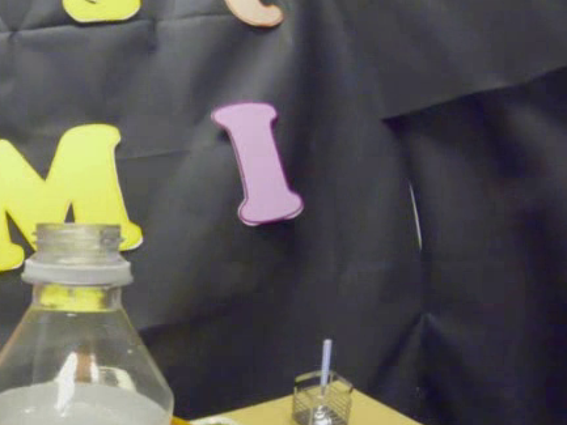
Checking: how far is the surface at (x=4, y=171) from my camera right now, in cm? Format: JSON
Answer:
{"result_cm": 66.8}
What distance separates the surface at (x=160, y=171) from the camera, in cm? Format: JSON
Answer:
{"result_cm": 81.8}
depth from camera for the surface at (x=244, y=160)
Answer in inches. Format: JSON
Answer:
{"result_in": 35.7}
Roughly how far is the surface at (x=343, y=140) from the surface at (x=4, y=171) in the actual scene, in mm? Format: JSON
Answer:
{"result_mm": 793}
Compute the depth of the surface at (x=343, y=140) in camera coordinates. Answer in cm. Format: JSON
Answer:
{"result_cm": 106.1}
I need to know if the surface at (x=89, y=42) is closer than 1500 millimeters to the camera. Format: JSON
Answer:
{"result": true}
